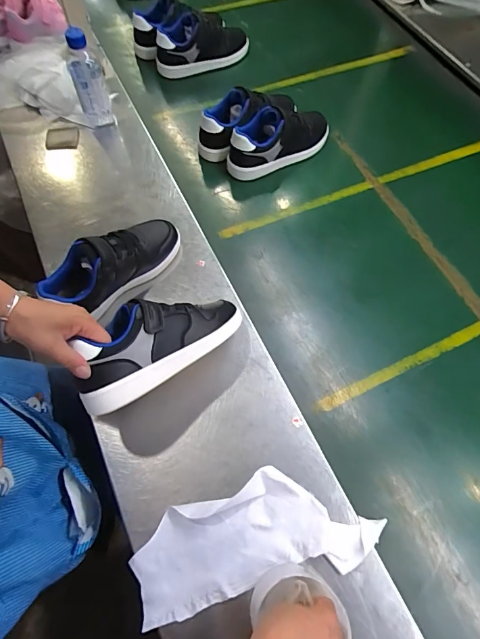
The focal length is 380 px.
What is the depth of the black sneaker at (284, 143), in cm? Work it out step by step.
Edge pixels: (226, 161), (327, 121)
Real size across the line of sight ≈ 21.5 cm
Size in pixels = √((327 − 226)² + (161 − 121)²) = 109 px
Distance = focal length × real size ÷ size in pixels = 380 × 21.5 ÷ 109 = 75.0 cm
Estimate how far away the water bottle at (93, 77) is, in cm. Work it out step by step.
Edge pixels: (70, 26), (105, 126)
Real size across the line of sight ≈ 19.6 cm
Size in pixels = √((105 − 70)² + (126 − 26)²) = 106 px
Distance = focal length × real size ÷ size in pixels = 380 × 19.6 ÷ 106 = 70.3 cm
